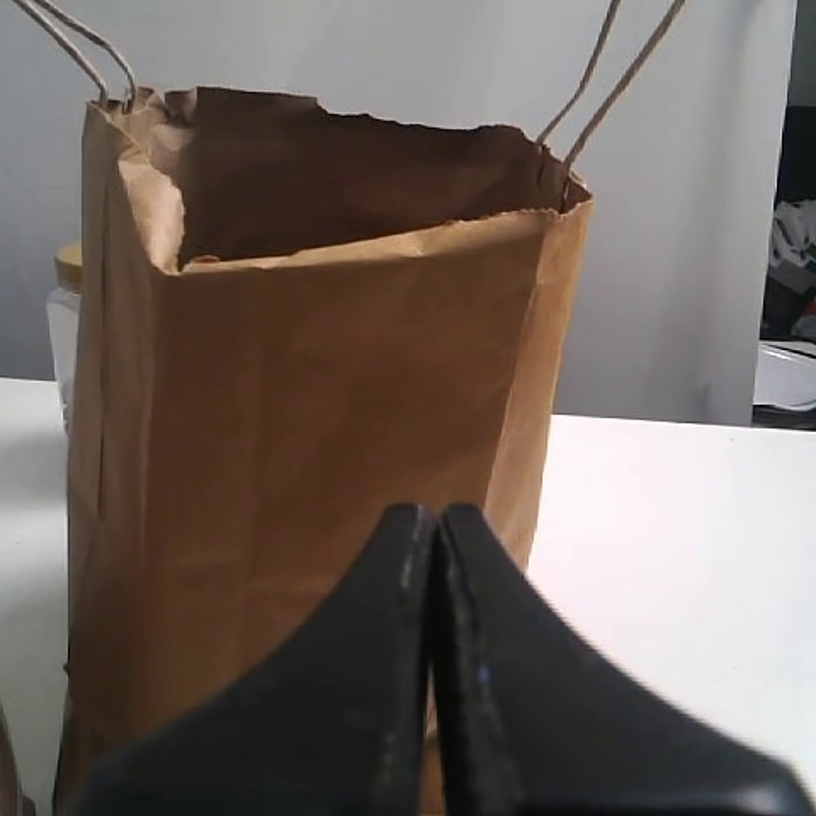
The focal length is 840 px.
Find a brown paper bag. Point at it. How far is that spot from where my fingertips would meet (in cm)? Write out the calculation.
Where the fingertips would meet: at (432, 609), depth ≈ 12.0 cm
Brown paper bag: at (306, 427), depth ≈ 24.9 cm
Ahead = object depth − fingertip depth = 24.9 − 12.0 = 12.9 cm
Right of the fingertips ≈ -3.6 cm
Down from the fingertips ≈ -1.8 cm
Total distance = √(ahead² + right² + down²) = √(12.9² + (-3.6)² + (-1.8)²) = 13.5 cm
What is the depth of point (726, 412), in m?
0.88
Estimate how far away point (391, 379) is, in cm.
24.7
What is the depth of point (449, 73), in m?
0.86
